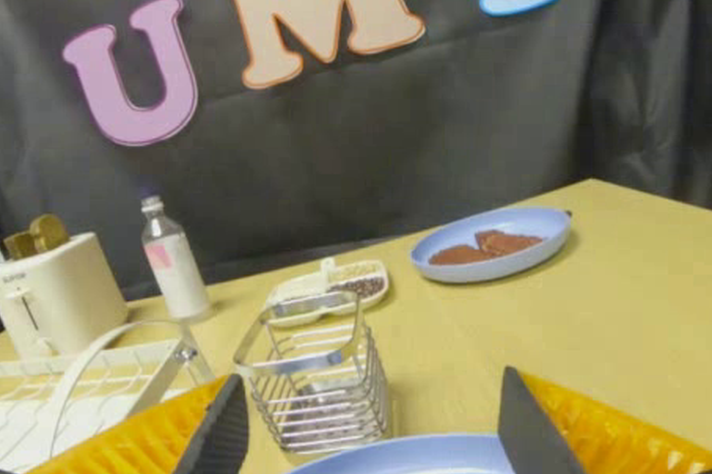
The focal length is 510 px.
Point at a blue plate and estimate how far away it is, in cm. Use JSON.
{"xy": [536, 222], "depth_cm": 61.7}
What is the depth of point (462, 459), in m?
0.24
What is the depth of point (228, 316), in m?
0.63
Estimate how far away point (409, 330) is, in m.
0.45
